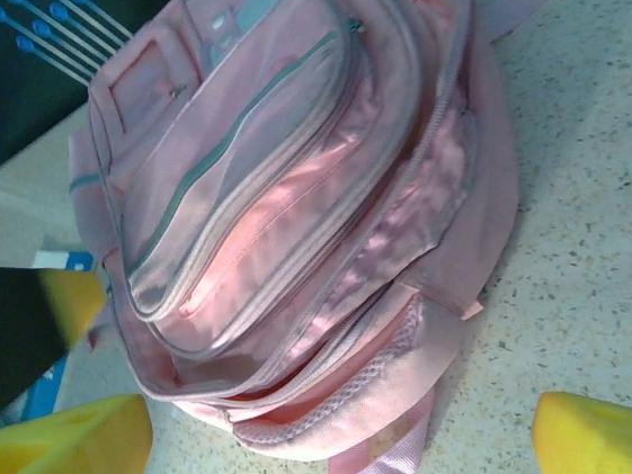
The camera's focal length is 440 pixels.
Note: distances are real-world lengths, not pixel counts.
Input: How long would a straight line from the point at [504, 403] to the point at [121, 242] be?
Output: 282 mm.
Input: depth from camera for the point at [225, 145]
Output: 255 mm.
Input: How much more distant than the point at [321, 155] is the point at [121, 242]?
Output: 130 mm.
